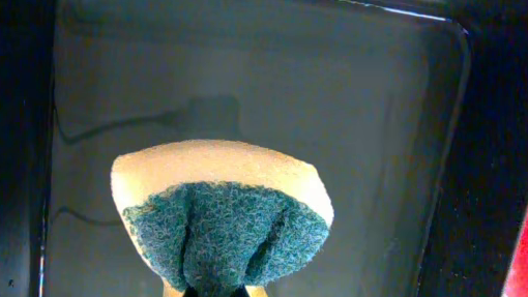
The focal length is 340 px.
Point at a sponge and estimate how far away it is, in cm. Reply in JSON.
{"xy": [224, 203], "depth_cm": 7.5}
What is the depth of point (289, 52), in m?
0.143
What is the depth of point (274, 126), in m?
0.148
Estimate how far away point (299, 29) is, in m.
0.141
